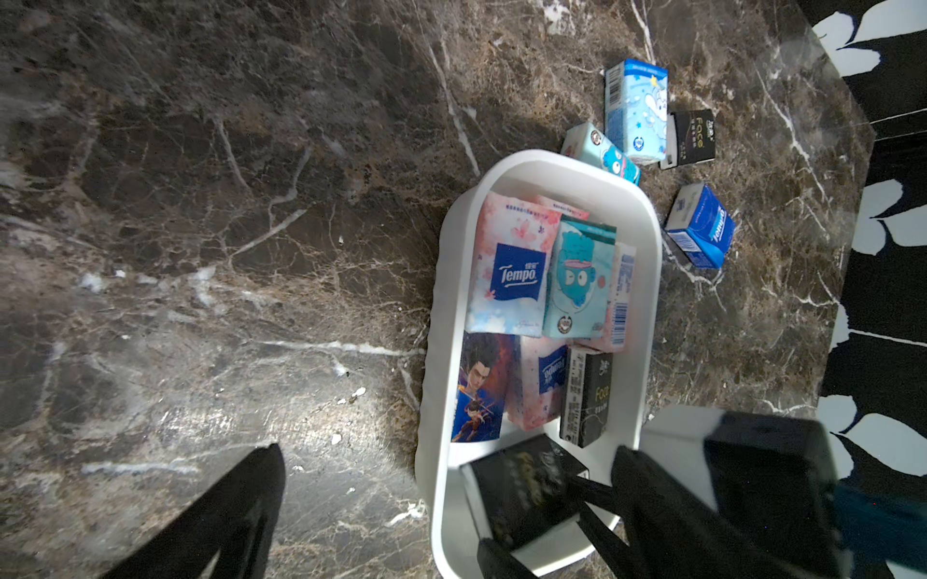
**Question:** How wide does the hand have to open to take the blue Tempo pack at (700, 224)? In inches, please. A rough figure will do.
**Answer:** 3 in

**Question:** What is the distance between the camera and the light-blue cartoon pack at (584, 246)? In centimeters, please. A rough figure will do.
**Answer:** 20 cm

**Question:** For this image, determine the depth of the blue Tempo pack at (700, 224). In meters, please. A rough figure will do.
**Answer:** 0.32 m

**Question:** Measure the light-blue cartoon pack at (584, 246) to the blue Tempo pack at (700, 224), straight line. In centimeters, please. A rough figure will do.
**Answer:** 20 cm

